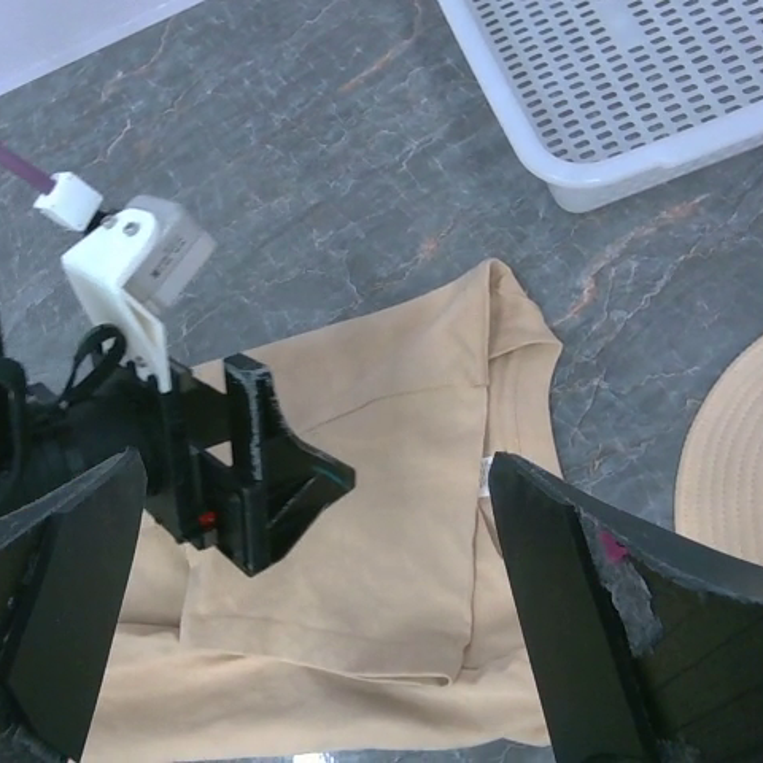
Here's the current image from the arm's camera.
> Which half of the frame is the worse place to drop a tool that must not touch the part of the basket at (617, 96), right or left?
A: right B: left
A: right
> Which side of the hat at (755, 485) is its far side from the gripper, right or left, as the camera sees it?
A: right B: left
A: right
